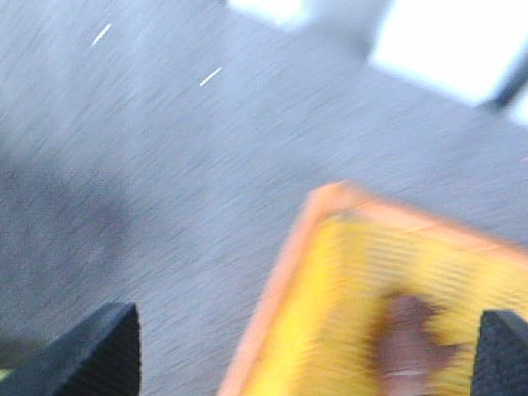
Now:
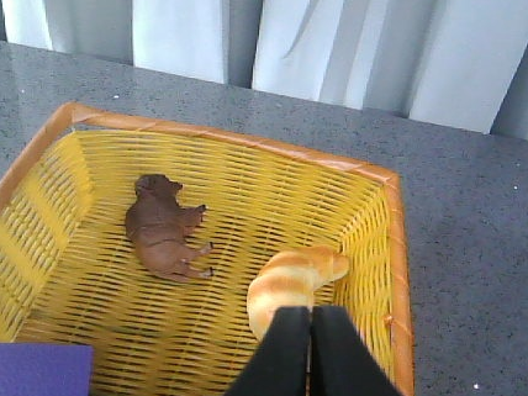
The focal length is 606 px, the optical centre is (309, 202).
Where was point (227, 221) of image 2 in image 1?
hidden
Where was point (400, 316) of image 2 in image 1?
out of view
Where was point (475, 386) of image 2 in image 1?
out of view
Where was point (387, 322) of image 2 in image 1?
out of view
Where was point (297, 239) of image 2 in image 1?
out of view
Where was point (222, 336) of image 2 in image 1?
out of view
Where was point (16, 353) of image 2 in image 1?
out of view
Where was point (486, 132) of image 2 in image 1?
out of view
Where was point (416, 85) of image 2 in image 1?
out of view
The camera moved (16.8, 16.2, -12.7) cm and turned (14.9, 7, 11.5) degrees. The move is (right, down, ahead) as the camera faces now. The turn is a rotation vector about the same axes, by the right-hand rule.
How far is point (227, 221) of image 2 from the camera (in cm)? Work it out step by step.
Match in image 1: hidden, so can't triangulate
Depth ≈ 52.0 cm
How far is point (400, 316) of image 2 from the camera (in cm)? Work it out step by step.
Match in image 1: out of view, so can't triangulate
Depth ≈ 41.0 cm
